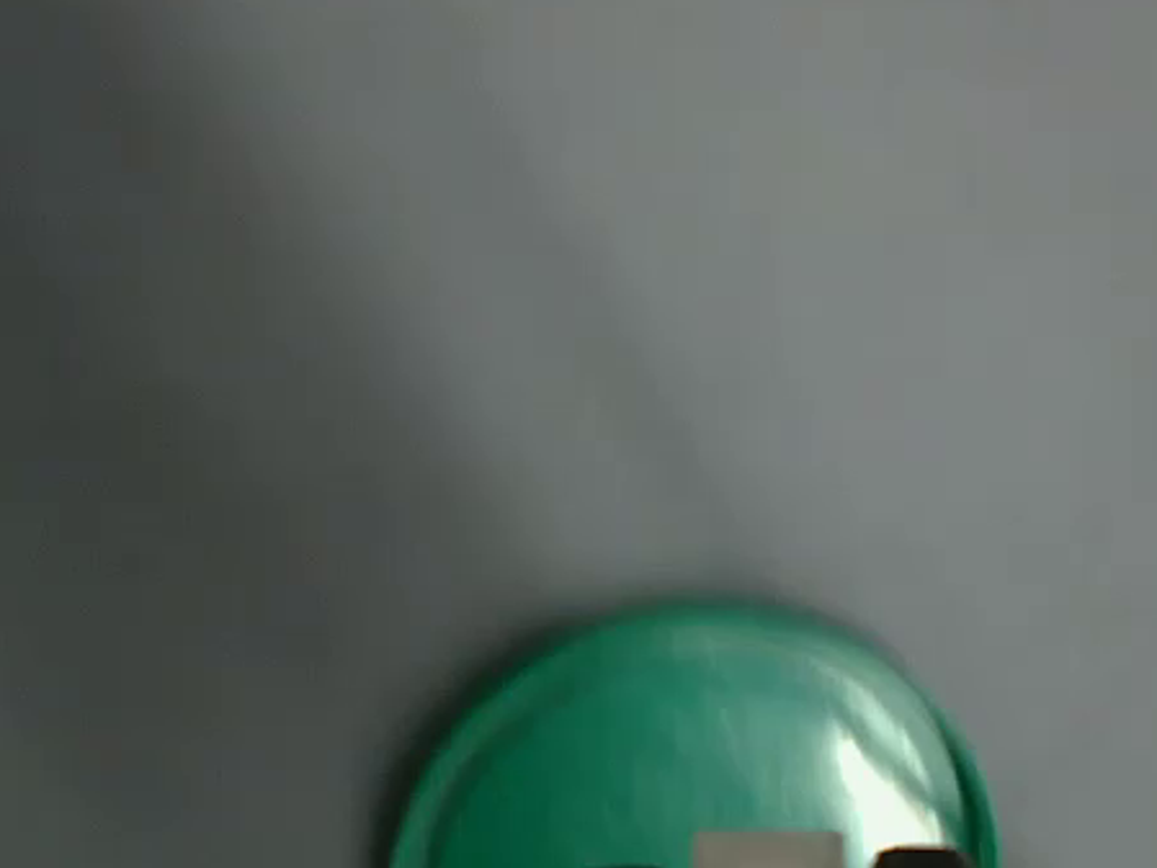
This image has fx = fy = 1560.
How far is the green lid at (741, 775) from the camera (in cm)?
22.0
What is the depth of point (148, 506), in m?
0.21
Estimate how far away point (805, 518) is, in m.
0.22
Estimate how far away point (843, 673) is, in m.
0.22
